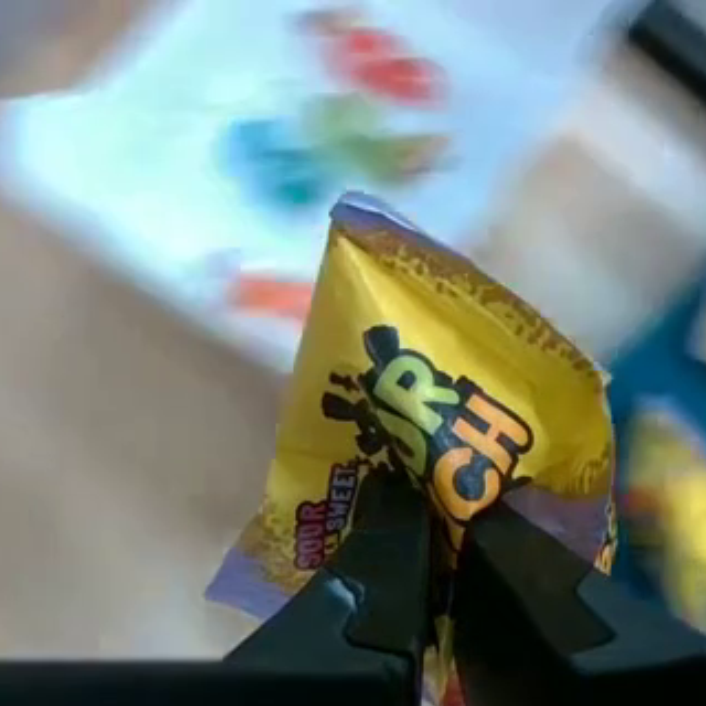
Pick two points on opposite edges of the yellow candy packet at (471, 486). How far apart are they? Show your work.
True size ≈ 5.4 cm
Edge pixels: (285, 396), (611, 553)
Size in the image = sqrt((611 - 285)^2 + (553 - 396)^2) = 362 px
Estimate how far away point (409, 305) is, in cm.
9.8
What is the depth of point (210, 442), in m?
0.279
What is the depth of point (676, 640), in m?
0.062
